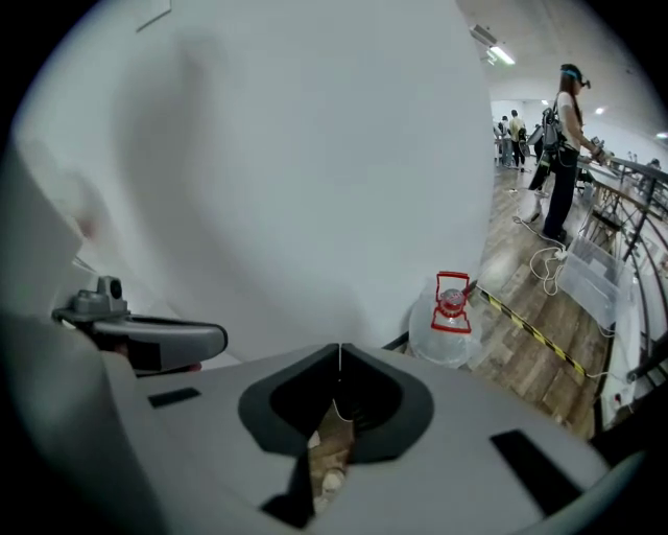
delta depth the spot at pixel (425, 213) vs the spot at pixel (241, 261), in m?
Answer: 0.119 meters
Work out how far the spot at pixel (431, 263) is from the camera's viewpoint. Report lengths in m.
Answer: 0.561 meters
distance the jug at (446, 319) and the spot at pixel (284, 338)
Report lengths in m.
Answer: 0.495 meters
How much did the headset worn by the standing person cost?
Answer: Can't tell from the photo.
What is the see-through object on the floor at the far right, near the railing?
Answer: A clear plastic bin
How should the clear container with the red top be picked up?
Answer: Grip it by its red handle and lift upright.
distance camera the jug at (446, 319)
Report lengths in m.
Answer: 0.394 meters
